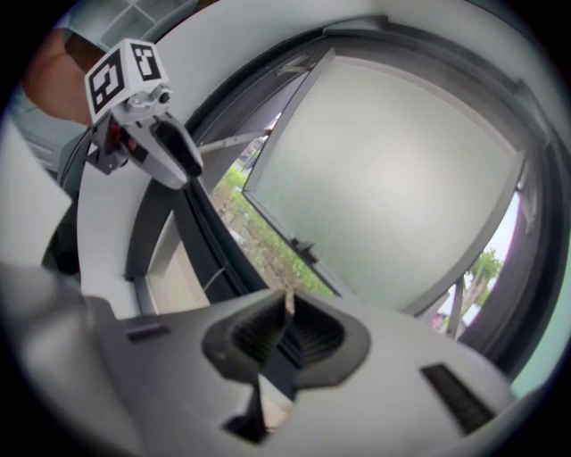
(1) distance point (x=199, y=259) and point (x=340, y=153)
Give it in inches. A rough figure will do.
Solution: 19
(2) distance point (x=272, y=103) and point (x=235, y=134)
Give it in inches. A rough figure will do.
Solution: 8
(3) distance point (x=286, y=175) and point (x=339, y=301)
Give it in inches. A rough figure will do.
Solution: 20
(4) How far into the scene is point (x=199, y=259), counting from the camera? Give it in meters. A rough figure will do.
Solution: 0.21
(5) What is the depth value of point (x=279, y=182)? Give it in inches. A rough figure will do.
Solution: 21
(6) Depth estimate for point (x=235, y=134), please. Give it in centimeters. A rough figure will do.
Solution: 43
